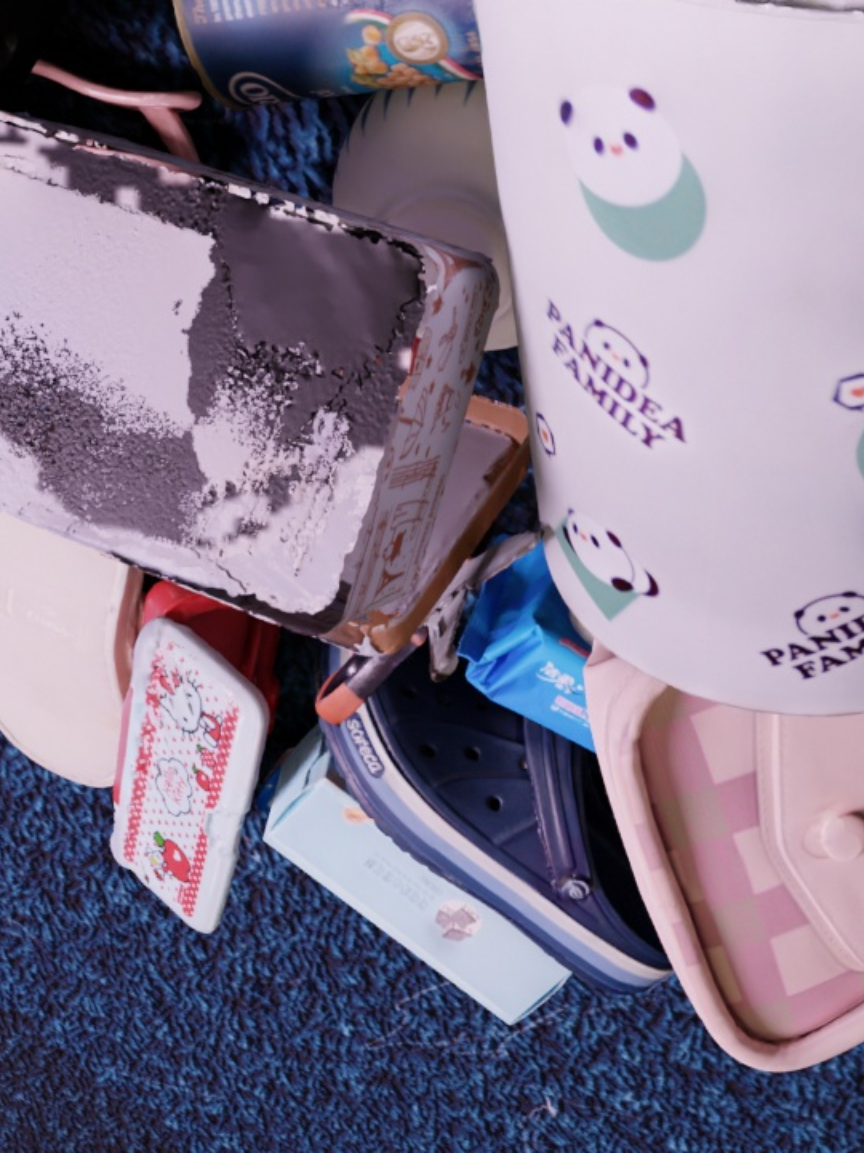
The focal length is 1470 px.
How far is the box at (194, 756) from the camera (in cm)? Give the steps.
Edge pixels: (230, 607), (159, 898)
Physical span ≈ 15.6 cm
Span in pixels = sqrt((230 - 159)^2 + (898 - 607)^2) = 300 px
Distance = focal length * physical span / span in pixels = 1470 * 15.6 / 300 = 76.4 cm
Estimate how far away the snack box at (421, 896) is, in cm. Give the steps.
Edge pixels: (277, 770), (532, 1013)
Physical span ≈ 18.3 cm
Span in pixels = sqrt((532 - 277)^2 + (1013 - 770)^2) = 352 px
Distance = focal length * physical span / span in pixels = 1470 * 18.3 / 352 = 76.4 cm
